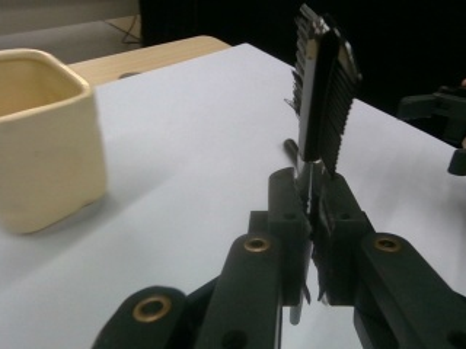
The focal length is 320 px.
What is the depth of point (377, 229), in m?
0.342
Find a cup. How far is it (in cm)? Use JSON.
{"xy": [34, 154], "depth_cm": 20.3}
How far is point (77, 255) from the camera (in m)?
0.242
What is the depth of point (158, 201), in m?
0.298
